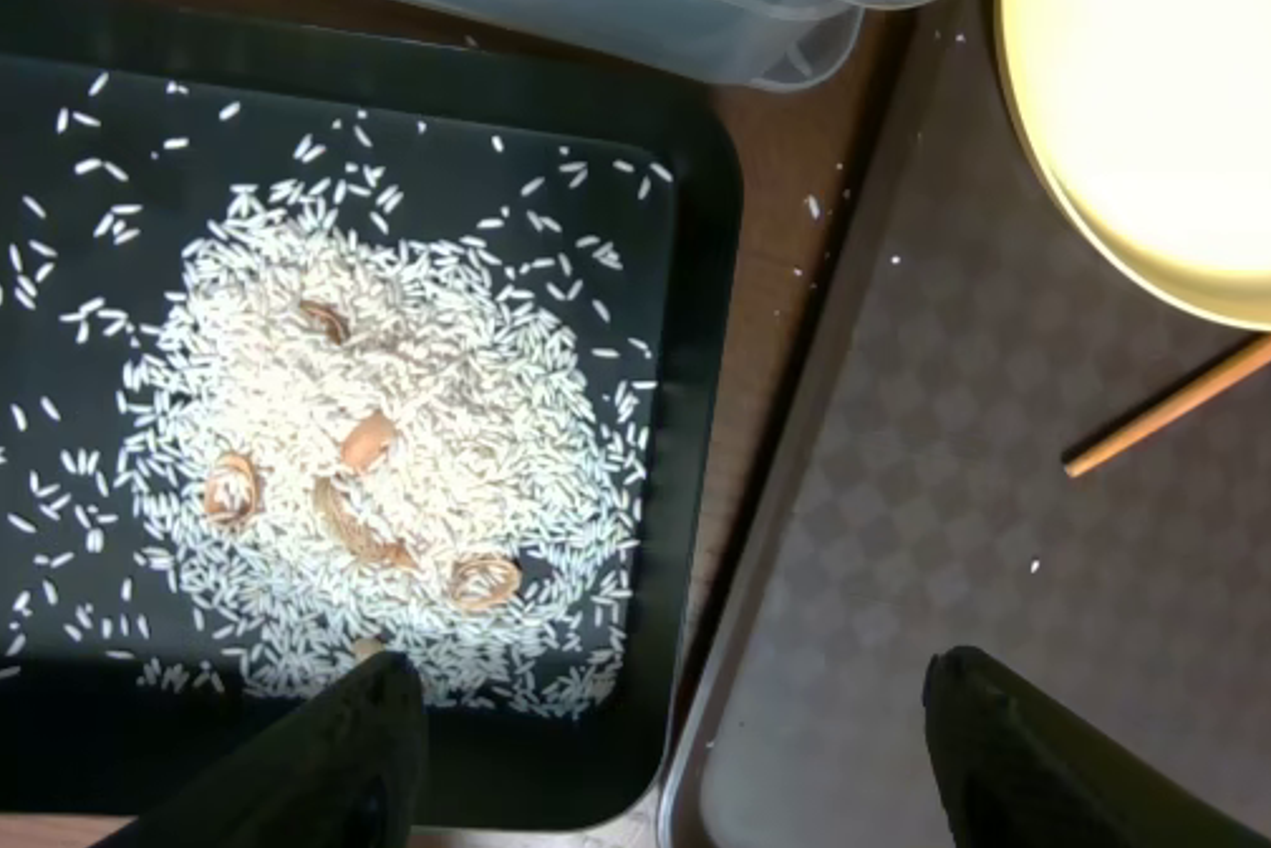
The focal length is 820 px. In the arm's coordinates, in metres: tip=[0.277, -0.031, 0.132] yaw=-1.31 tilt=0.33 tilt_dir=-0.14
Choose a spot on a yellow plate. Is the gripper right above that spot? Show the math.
Yellow plate: pixel (1236, 76)
Where the gripper would land: (599, 448)
Gap right in the image ~ 0.183 m
Gap up in the image ~ 0.107 m
Image right, in the arm's axes = (cos(yaw), sin(yaw)) = (cos(-1.31), sin(-1.31)) = (0.258, -0.966)
Image up, in the arm's axes = (-sin(yaw), cos(yaw)) = (0.966, 0.258)
Move = gap right * image right + gap up * image up = 0.183 * (0.258, -0.966) + 0.107 * (0.966, 0.258) = (0.151, -0.149) m
New position = tip + move = (0.277, -0.031) + (0.151, -0.149) = (0.428, -0.180) m
Length of the move = sqrt(0.151**2 + (-0.149)**2) = 0.212 m
Lined up (within 0.02 m)? 0.212 >= 0.02, so no
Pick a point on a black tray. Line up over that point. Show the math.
Black tray: pixel (44, 743)
Where the gripper would land: (599, 448)
Gap right in the image ~ -0.150 m
Gap up in the image ~ -0.079 m
Image right, in the arm's axes = (cos(yaw), sin(yaw)) = (cos(-1.31), sin(-1.31)) = (0.258, -0.966)
Image up, in the arm's axes = (-sin(yaw), cos(yaw)) = (0.966, 0.258)
Move = gap right * image right + gap up * image up = -0.150 * (0.258, -0.966) + (-0.079) * (0.966, 0.258) = (-0.115, 0.125) m
New position = tip + move = (0.277, -0.031) + (-0.115, 0.125) = (0.162, 0.094) m
Length of the move = sqrt((-0.115)**2 + 0.125**2) = 0.170 m
Already lined up (within 0.02 m)? 0.170 >= 0.02, so no
